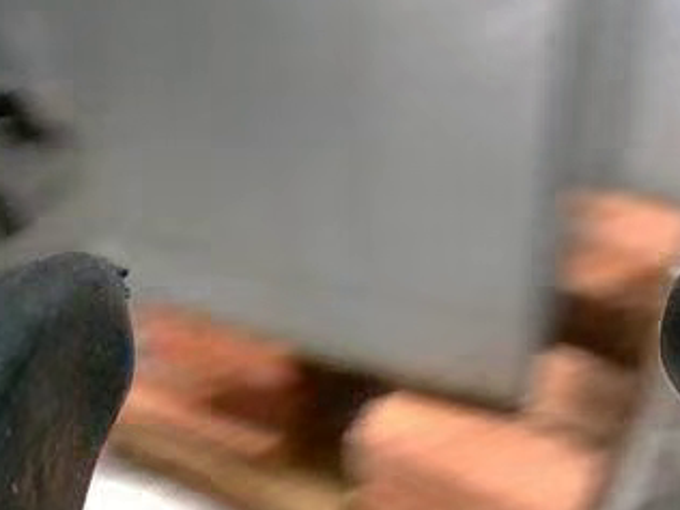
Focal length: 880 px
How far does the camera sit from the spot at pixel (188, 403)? 1028 mm
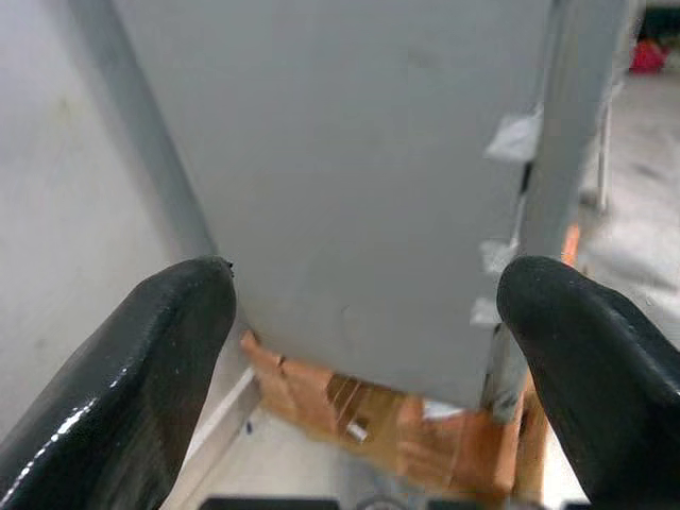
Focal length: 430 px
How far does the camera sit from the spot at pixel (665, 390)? 59 mm
